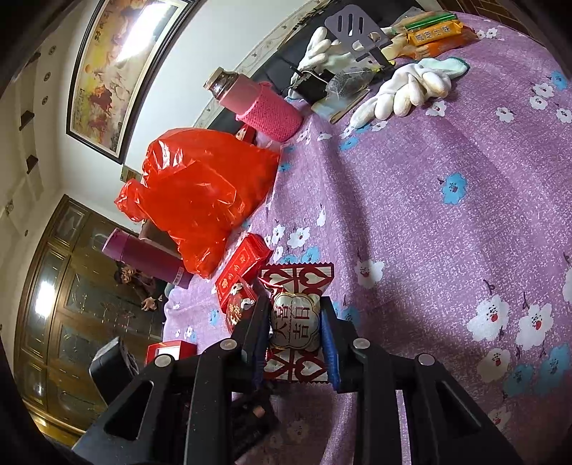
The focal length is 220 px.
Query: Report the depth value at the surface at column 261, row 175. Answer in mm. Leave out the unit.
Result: 313
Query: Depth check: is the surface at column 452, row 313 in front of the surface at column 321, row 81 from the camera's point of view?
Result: Yes.
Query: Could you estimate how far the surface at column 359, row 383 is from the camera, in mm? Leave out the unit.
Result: 66
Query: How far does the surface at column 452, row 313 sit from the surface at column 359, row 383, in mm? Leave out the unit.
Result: 74
